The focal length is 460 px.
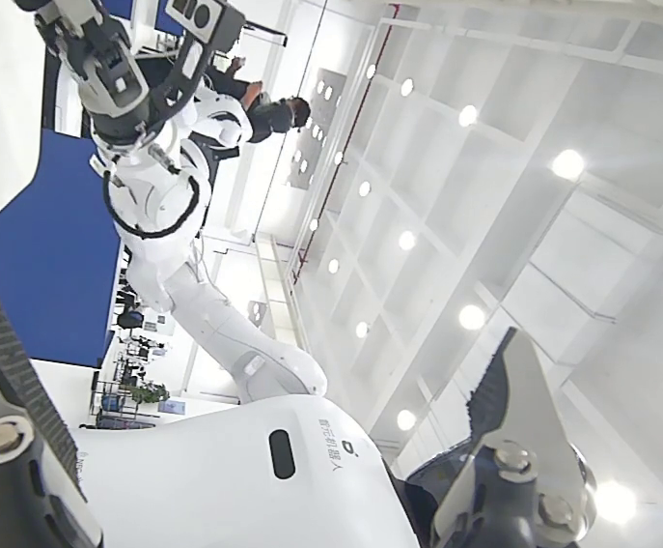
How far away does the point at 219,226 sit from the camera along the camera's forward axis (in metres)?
8.51

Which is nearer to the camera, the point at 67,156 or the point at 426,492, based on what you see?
the point at 426,492

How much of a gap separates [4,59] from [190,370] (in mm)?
6738

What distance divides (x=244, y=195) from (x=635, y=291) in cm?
612.4

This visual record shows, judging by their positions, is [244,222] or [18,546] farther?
[244,222]

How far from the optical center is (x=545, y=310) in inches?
196.78

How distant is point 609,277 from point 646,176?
0.98m

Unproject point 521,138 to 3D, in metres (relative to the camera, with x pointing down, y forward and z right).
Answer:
(-1.515, 5.641, 2.126)

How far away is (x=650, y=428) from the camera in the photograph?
3.94 metres

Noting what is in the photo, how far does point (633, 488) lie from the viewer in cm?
388.6

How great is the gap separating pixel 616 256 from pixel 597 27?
242.2 cm

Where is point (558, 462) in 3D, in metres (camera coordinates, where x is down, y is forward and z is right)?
(0.036, 0.090, 0.043)

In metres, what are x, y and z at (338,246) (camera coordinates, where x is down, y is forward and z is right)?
(-0.471, 8.400, 0.110)

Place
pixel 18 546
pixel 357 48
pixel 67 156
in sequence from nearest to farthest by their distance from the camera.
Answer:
pixel 18 546, pixel 67 156, pixel 357 48

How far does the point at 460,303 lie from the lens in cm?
592.6

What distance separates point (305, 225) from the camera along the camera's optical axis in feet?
29.92

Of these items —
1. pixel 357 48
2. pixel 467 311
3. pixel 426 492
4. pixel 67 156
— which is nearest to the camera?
pixel 426 492

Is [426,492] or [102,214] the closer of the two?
[426,492]

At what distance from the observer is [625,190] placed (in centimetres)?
473.8

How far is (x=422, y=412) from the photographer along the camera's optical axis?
6.47m

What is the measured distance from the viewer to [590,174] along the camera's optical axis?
5.06 metres

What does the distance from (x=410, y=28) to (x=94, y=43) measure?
8.62 meters

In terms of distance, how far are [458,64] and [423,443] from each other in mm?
5142
